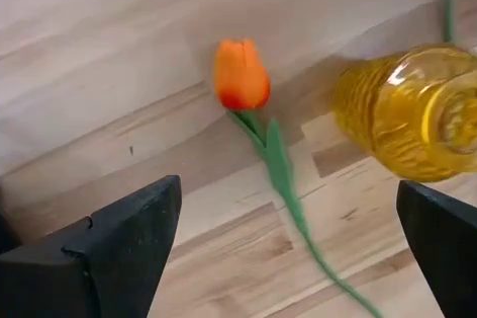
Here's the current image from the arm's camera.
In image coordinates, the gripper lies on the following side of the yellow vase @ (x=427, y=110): left.
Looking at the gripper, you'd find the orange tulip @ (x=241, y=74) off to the left in this shot.
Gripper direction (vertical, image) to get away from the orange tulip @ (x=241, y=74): down.
